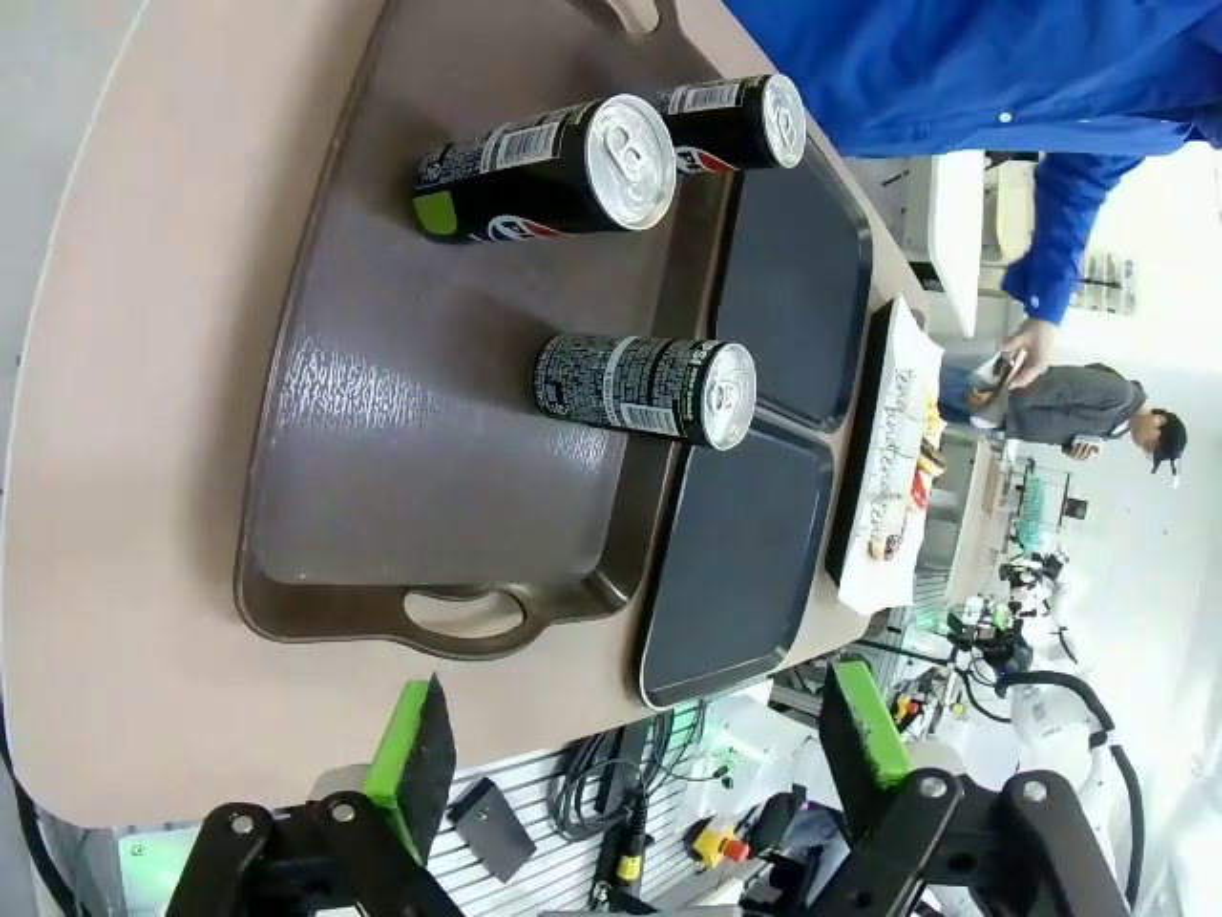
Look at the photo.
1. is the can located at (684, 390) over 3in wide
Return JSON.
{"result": false}
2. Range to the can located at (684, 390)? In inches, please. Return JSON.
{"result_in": 12.2}
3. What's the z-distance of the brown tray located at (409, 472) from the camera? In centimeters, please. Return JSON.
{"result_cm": 33.2}
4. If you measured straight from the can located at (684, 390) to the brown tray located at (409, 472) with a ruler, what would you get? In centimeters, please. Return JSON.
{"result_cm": 13.9}
